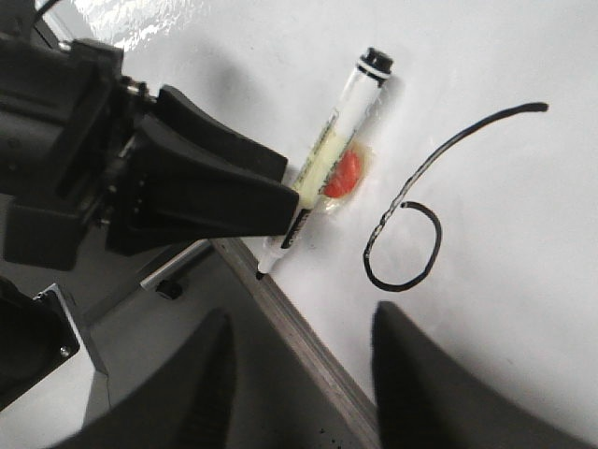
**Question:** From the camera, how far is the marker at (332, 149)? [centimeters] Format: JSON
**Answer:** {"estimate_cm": 22.3}

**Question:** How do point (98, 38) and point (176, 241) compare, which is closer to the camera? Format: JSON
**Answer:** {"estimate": "point (176, 241)"}

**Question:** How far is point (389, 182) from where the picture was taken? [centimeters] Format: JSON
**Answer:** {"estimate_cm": 22.4}

